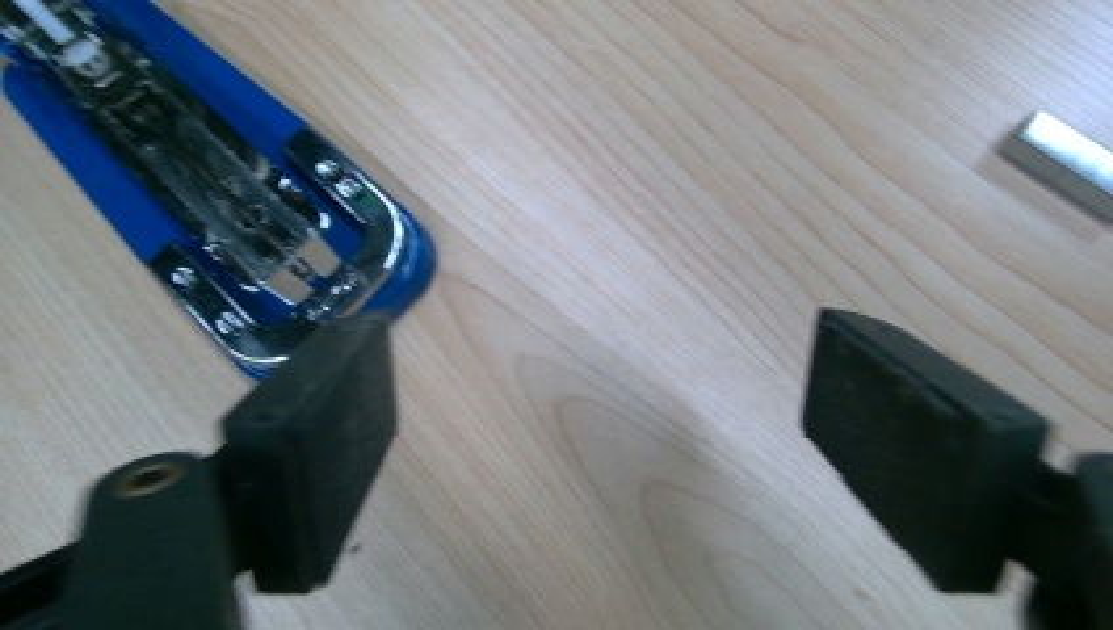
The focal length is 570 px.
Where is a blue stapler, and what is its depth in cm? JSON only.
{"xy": [279, 242], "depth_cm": 13.7}
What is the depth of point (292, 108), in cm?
16.9
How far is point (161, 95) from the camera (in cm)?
13.7
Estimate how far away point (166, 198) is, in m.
0.140
